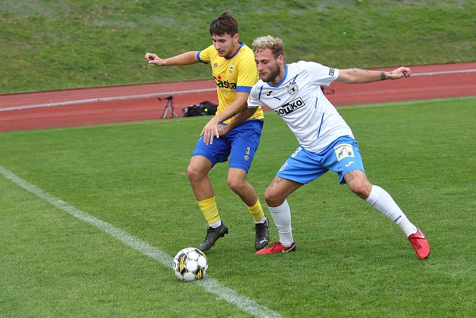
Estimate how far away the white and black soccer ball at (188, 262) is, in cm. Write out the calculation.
Edge pixels: (172, 264), (208, 264)
True span ~ 28.5 cm
Apparent span = 208 - 172 = 36 px
Focal length ~ 1320 px
Distance from the camera = focal length * true span / apparent span = 1320 * 28.5 / 36 = 1045.0 cm
